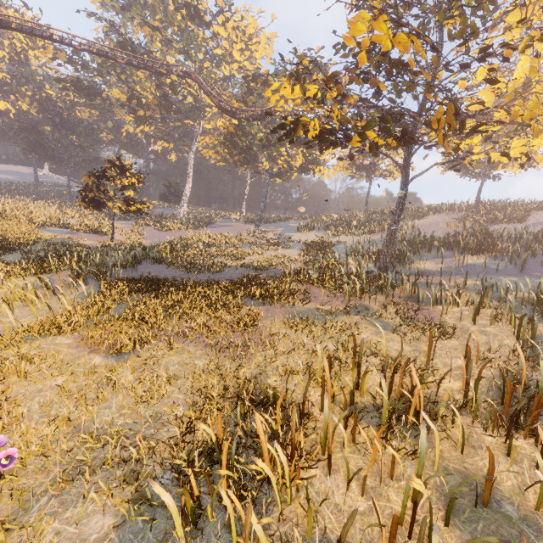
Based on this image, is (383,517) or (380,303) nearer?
(383,517)

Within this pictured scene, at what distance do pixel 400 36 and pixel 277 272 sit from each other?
11.5m

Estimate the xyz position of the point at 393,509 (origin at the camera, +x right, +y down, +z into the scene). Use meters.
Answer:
(1.70, 3.33, 3.80)

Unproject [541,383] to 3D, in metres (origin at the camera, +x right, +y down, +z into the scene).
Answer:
(5.43, 2.24, 5.46)

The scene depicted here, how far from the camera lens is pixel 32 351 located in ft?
24.6

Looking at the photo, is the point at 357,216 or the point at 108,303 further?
the point at 357,216

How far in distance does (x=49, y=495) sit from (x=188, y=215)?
166ft

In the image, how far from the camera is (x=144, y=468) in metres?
4.46

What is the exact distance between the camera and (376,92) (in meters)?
10.0

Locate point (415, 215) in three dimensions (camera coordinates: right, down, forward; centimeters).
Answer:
(1813, -711, 3422)

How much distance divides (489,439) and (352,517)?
3.85 metres

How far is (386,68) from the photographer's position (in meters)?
8.00

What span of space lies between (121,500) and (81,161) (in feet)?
207

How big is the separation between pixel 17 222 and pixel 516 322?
120ft

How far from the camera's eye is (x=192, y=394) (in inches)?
247

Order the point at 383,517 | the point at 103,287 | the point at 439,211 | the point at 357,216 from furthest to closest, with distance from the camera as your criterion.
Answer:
the point at 357,216 > the point at 439,211 > the point at 103,287 > the point at 383,517

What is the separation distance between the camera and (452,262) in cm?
1645

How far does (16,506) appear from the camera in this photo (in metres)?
4.10

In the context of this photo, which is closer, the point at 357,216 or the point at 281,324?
the point at 281,324

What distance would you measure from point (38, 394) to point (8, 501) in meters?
2.41

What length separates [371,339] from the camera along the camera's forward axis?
8.10 metres

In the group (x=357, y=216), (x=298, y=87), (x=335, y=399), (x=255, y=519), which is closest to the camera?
(x=255, y=519)

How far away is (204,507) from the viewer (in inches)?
153
